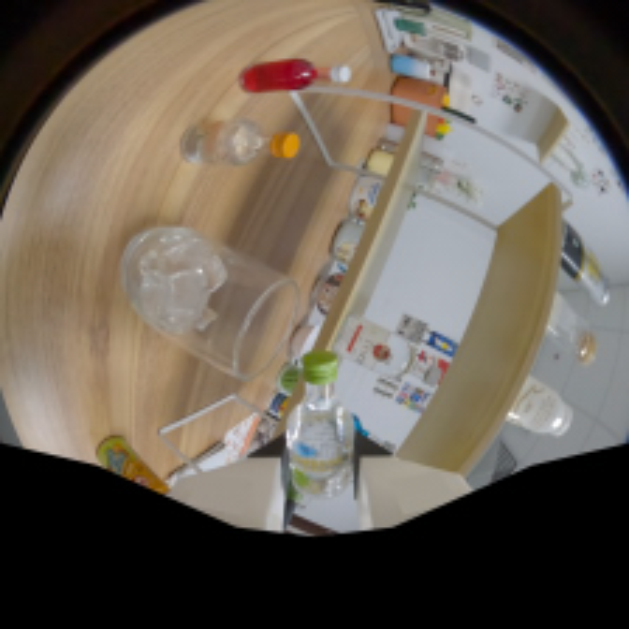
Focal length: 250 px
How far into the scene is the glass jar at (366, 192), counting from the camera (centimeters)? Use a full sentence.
Relative to the camera, the glass jar at (366, 192) sits at a depth of 53.5 centimeters.

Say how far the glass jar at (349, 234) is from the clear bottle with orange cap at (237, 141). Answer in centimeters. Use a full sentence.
The segment joining the glass jar at (349, 234) and the clear bottle with orange cap at (237, 141) has a length of 47.2 centimeters.

